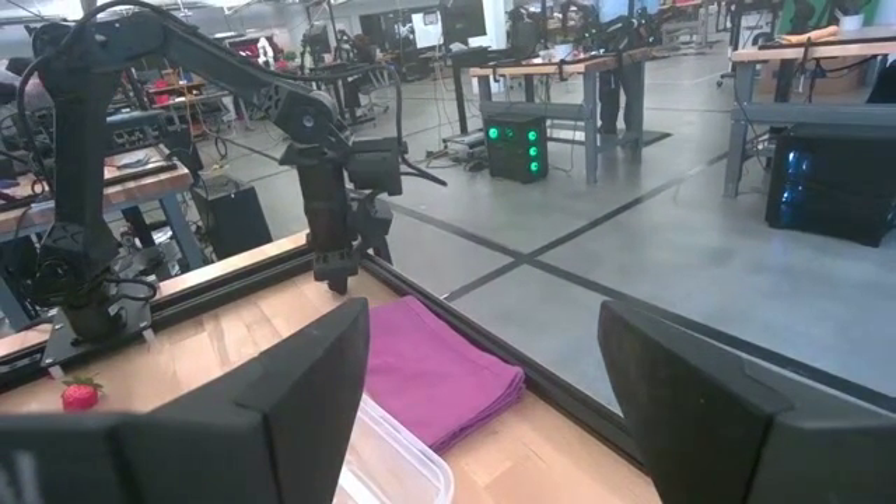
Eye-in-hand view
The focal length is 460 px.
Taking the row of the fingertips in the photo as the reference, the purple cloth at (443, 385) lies below it.
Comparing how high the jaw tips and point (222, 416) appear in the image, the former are higher.
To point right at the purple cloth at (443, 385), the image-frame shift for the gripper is down.
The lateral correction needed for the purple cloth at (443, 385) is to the left.
